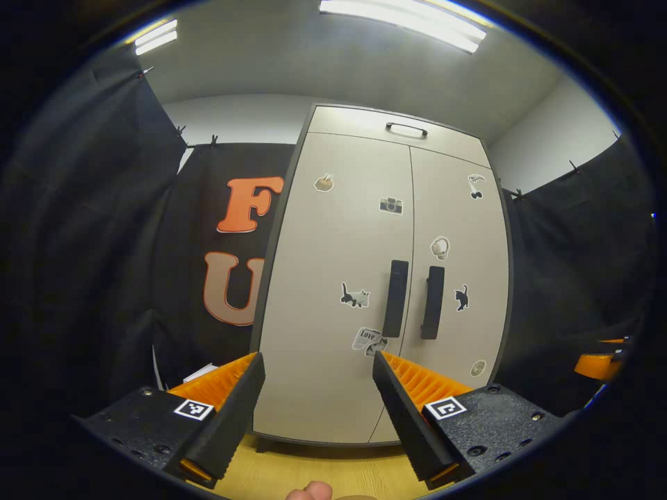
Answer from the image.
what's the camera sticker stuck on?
the left cabinet door

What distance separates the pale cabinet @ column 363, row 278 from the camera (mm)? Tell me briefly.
Roughly 403 mm from the viewpoint.

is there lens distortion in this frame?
yes, strong fisheye with dark corners

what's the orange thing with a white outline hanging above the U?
It's a big letter F.

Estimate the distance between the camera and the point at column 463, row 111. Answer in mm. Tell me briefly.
Looks like 1583 mm.

